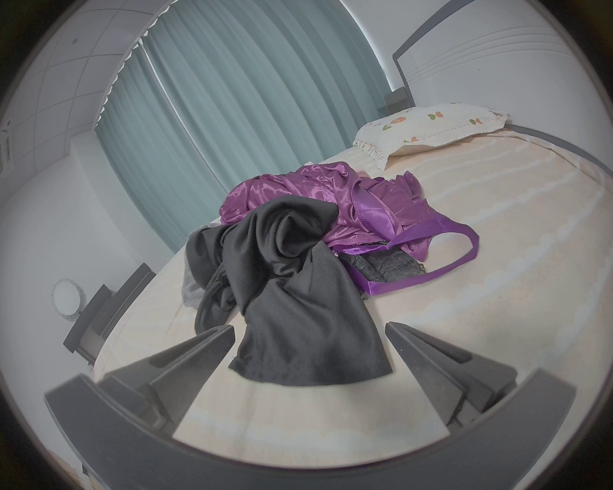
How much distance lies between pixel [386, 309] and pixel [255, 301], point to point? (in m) 0.142
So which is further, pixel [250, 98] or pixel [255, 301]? pixel [250, 98]
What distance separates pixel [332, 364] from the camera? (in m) 0.105
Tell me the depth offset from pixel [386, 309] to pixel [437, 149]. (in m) 0.196
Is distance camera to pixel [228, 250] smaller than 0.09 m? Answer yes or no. no
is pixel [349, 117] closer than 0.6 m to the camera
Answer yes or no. no
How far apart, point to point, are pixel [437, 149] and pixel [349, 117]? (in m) 1.029
